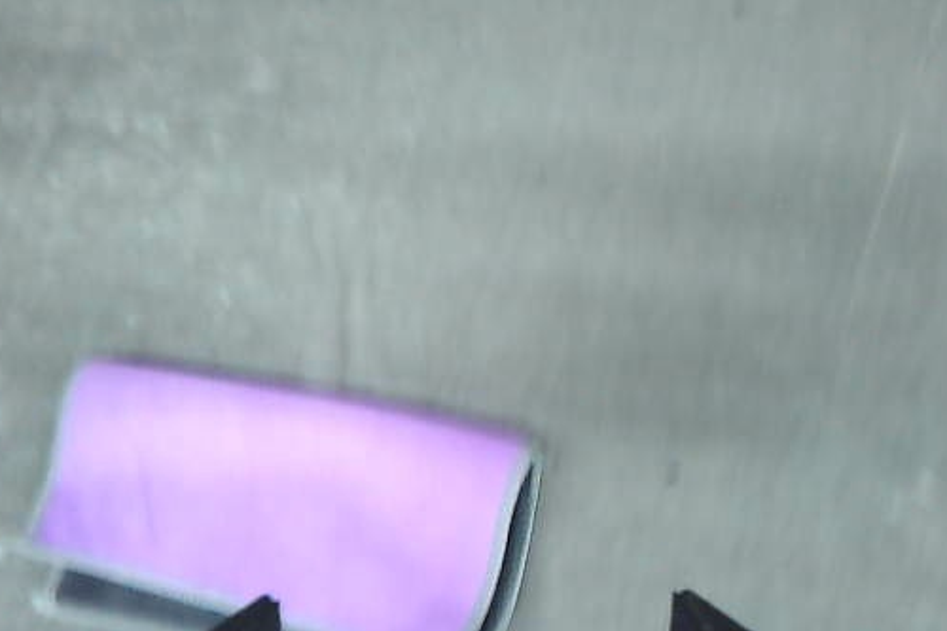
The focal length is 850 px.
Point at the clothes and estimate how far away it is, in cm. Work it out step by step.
Location: (296, 516)
Opposite edges: (48, 470), (523, 575)
Span in pixels = sqrt((523 - 48)^2 + (575 - 470)^2) = 486 px
True span: about 23.8 cm
Distance = focal length * true span / span in pixels = 850 * 23.8 / 486 = 41.6 cm
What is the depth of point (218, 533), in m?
0.400
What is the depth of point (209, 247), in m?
0.453
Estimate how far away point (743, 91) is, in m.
0.418
